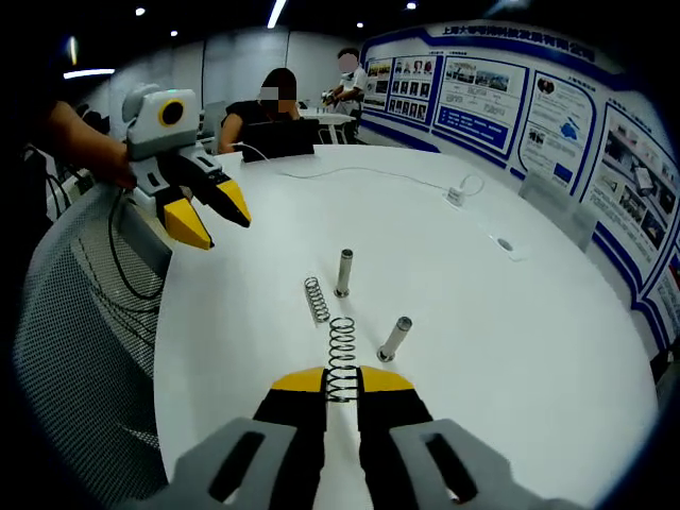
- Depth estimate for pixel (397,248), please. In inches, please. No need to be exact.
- 13 in
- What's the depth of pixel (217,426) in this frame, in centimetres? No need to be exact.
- 13 cm
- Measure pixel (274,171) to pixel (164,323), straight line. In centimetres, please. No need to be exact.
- 45 cm
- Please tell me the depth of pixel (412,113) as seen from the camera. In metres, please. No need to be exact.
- 2.61 m
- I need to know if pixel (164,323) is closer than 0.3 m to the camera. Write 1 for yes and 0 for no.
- 1
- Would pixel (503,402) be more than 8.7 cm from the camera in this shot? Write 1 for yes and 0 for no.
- 1
